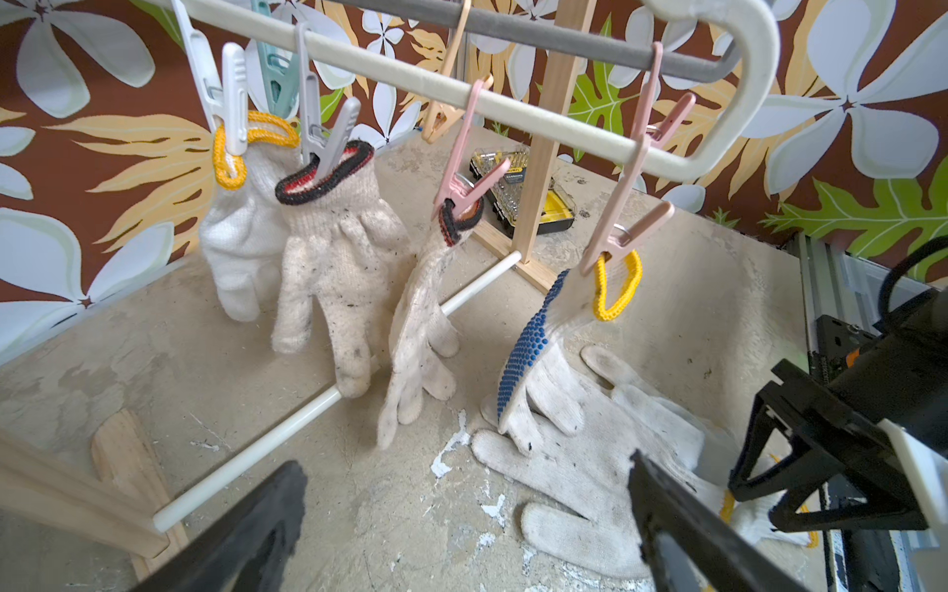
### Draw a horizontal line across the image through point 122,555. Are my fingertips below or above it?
above

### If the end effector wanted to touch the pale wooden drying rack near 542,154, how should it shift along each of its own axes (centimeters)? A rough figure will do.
right: 7 cm; up: 5 cm; forward: 30 cm

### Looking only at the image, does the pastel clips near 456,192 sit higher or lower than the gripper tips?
higher

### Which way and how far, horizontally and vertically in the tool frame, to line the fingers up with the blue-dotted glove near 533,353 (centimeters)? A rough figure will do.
right: 4 cm; down: 5 cm

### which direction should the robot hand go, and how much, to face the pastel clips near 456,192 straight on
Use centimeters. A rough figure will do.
left: 1 cm; up: 5 cm

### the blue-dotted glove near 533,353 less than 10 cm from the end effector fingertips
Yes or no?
no

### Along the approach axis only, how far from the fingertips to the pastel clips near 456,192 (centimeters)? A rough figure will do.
14 cm

